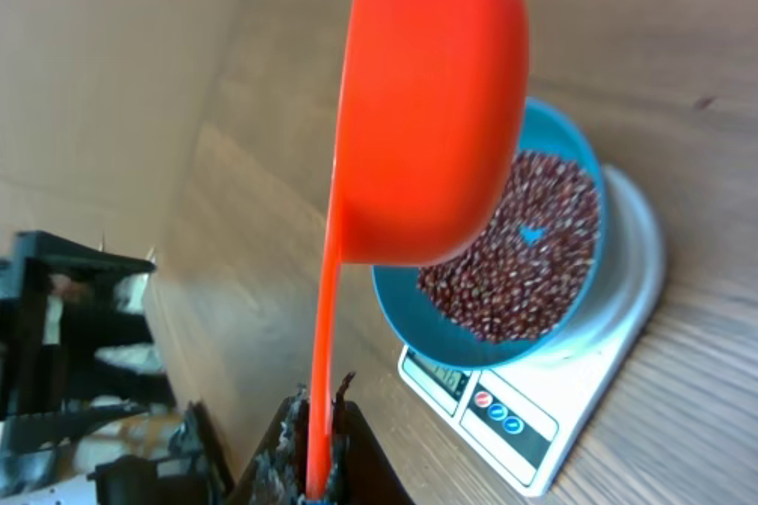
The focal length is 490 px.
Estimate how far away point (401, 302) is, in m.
0.349
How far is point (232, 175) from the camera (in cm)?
81.8
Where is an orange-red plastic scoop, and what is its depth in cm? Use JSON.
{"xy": [434, 68], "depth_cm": 8.5}
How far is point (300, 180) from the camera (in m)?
0.649
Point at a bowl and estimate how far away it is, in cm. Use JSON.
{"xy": [442, 339], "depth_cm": 32.9}
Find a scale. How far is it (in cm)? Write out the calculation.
Position in the image: (514, 406)
Edge pixels: (460, 434), (660, 233)
Size in the image = √((660 - 460)² + (434 - 233)²) = 284 px
Actual size ≈ 19.8 cm
Distance = focal length × actual size / size in the image = 490 × 19.8 / 284 = 34.2 cm
